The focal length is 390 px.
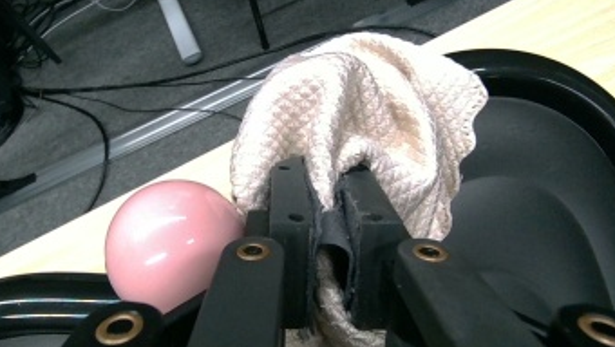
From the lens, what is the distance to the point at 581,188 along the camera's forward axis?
0.133 metres

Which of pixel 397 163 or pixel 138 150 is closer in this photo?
pixel 397 163

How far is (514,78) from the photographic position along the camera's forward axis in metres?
0.127

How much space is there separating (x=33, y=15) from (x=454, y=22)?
5.372 ft

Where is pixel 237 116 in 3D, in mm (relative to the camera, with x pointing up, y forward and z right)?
(174, 1184, -214)

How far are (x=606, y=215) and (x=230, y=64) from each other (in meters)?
1.261

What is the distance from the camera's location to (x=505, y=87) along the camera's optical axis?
121 millimetres

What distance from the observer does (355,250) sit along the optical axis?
8.1cm

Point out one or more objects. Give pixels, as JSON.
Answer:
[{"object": "pink ball", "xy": [163, 246]}]

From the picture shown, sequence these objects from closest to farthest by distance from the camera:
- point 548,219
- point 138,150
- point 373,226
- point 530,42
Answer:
point 373,226, point 548,219, point 530,42, point 138,150

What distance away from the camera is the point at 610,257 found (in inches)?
5.24

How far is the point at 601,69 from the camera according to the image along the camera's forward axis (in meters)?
0.387

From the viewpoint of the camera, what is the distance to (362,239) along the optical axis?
0.257 ft

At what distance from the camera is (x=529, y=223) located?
0.133m

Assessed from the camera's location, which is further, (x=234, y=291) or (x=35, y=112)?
(x=35, y=112)

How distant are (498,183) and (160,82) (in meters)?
1.324

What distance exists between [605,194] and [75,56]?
5.435ft

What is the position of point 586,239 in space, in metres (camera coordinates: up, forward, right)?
(-0.022, 0.134, 0.091)
